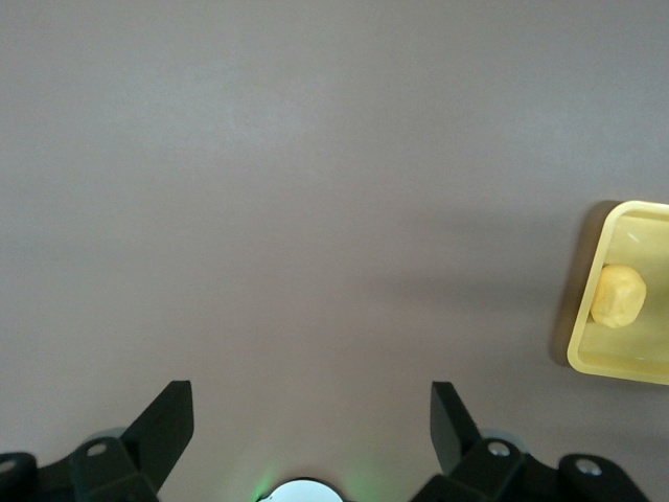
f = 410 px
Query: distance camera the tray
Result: Roughly 0.620 m.
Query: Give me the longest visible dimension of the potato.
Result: Roughly 0.092 m.
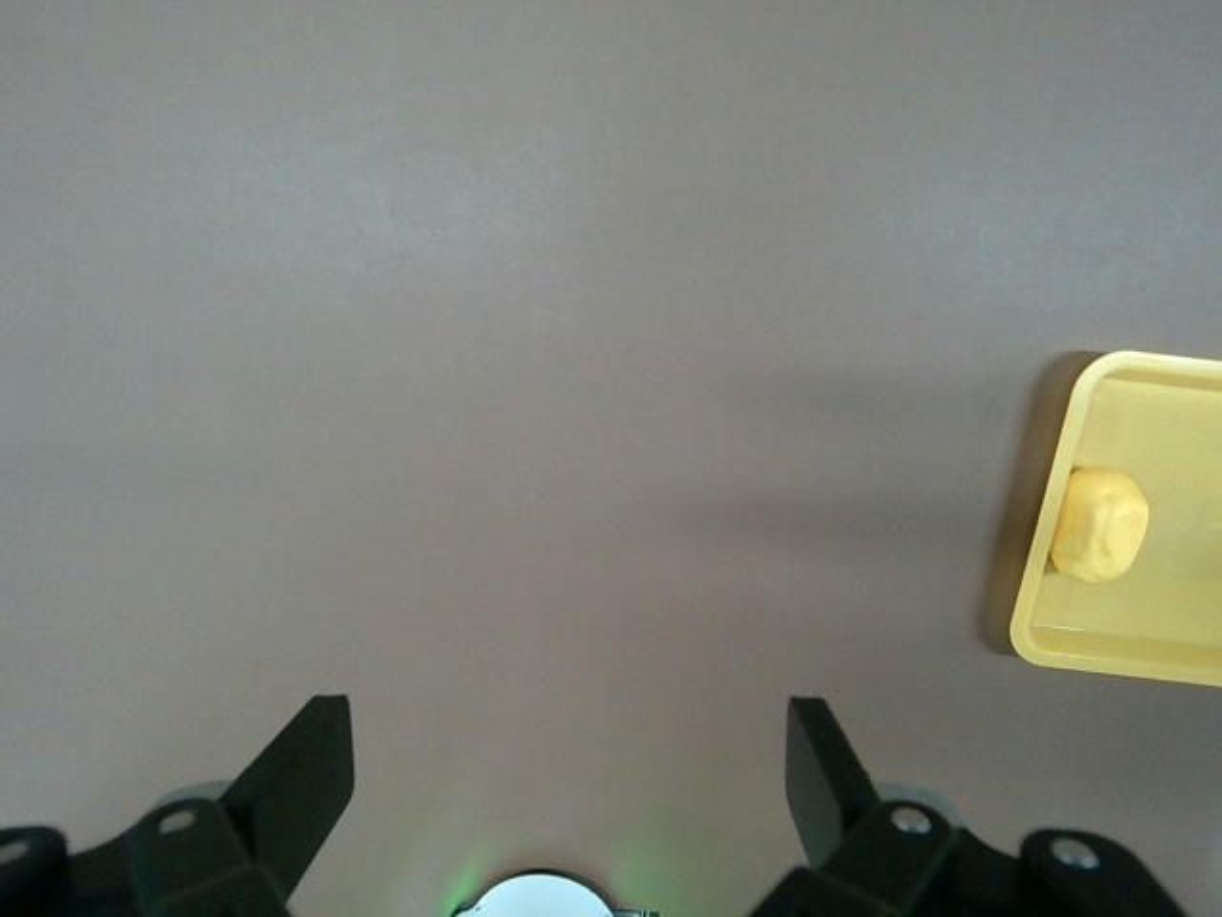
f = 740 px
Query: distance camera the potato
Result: Roughly 0.573 m.
